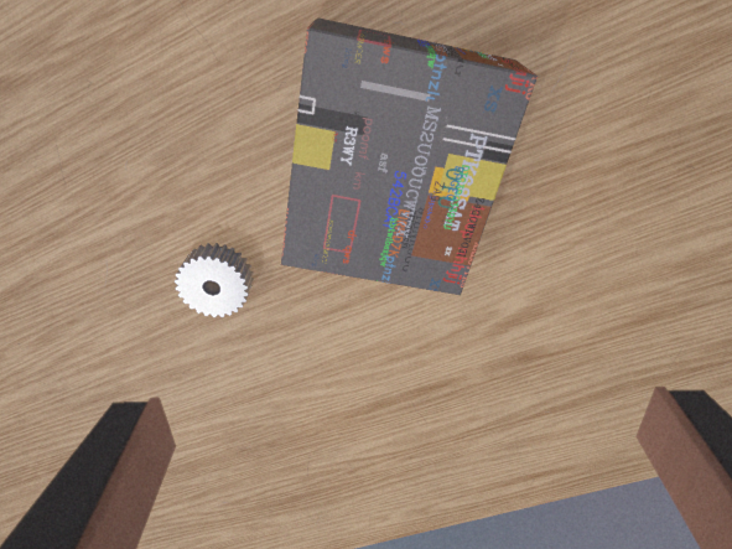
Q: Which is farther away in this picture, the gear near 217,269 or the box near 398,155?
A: gear
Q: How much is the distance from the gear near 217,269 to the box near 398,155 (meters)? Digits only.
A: 0.121
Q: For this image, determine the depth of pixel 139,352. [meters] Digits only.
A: 0.324
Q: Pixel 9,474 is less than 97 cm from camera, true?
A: Yes
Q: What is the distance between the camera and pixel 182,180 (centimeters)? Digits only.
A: 26.0
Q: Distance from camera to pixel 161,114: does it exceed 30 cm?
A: No
